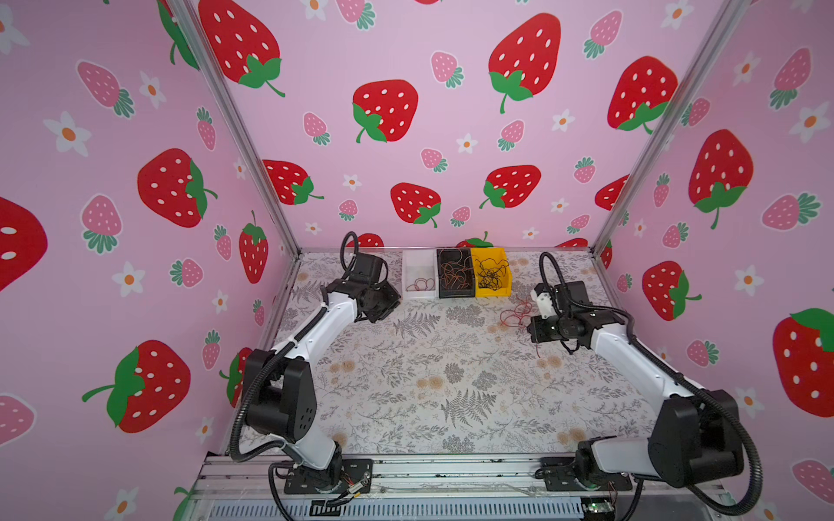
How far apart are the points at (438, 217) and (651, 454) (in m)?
0.899
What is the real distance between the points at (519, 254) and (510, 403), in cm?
58.1
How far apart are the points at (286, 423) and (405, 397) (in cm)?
45.7
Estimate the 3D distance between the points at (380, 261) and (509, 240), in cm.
68.4
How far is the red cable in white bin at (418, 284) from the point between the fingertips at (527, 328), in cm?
40.1
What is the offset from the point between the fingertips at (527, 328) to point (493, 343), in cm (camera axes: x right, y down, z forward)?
-7.5, 6.3, 9.7
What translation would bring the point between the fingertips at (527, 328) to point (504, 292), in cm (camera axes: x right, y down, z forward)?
-2.1, -9.3, 17.8
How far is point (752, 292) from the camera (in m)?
0.664
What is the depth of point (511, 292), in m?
1.085
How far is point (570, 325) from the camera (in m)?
0.650
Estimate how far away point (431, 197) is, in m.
1.101
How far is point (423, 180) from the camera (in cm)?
104.5
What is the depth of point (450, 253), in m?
1.178
